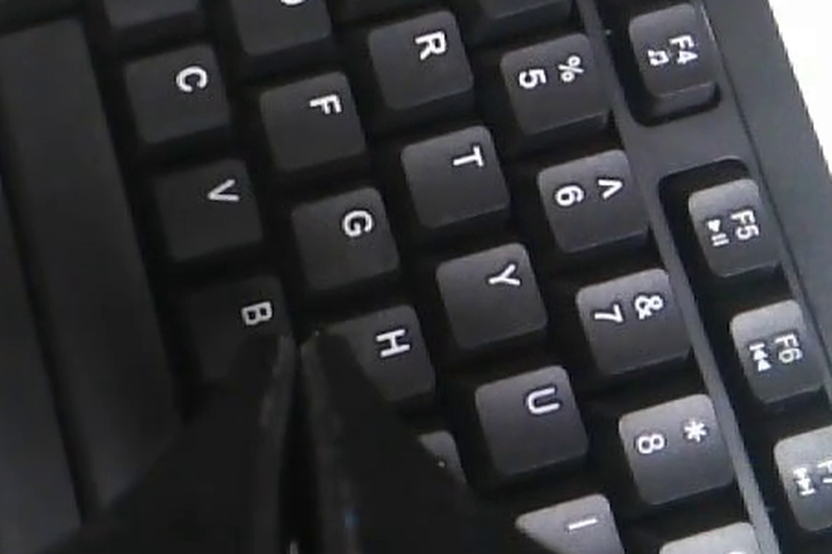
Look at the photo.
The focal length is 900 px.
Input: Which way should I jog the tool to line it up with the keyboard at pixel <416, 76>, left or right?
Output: Right
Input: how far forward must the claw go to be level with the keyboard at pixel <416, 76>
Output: Around 38 mm
